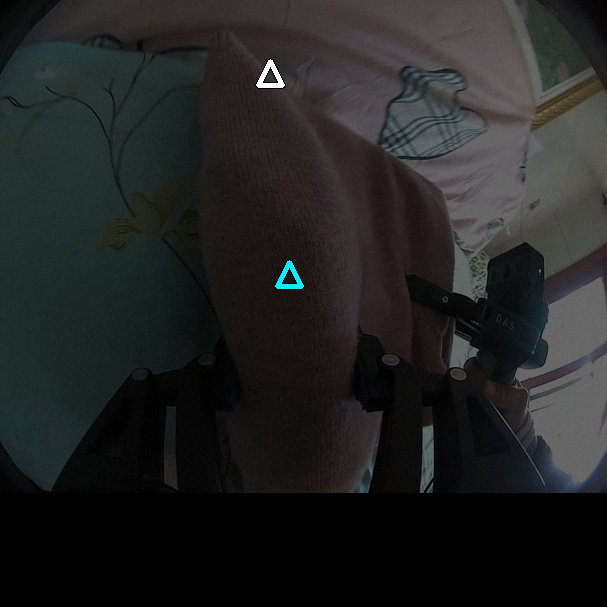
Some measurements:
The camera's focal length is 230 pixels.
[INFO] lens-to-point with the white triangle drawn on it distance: 15.1 cm
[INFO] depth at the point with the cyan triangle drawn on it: 7.5 cm
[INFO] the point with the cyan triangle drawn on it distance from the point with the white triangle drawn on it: 17.7 cm
